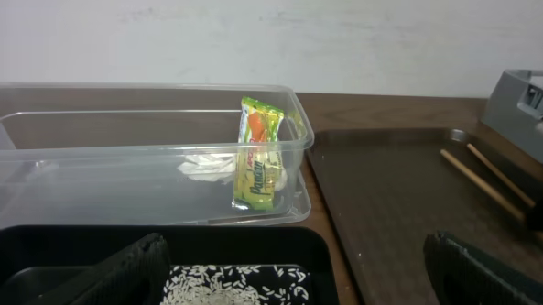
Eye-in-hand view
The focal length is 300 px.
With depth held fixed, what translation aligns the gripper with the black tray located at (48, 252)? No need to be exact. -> Left 202 mm; down 115 mm.
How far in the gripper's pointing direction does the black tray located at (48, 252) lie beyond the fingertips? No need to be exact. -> Around 106 mm.
